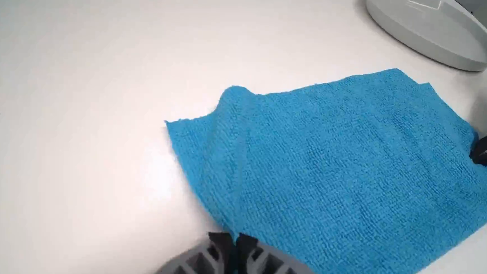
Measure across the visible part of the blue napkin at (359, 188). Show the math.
Real span ~ 13.9 cm
Edge pixels: (291, 91), (417, 271)
Span in the image = sqrt((417 - 291)**2 + (271 - 91)**2) = 220 px
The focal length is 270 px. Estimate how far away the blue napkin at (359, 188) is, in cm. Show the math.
Depth = focal length * real span / span in the image = 270 * 13.9 / 220 = 17.1 cm
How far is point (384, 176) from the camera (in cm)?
16.0
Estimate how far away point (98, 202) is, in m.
0.14
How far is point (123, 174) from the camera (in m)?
0.15
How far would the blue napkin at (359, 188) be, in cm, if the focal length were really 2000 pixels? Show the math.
Depth = focal length * real span / span in the image = 2000 * 13.9 / 220 = 126.4 cm
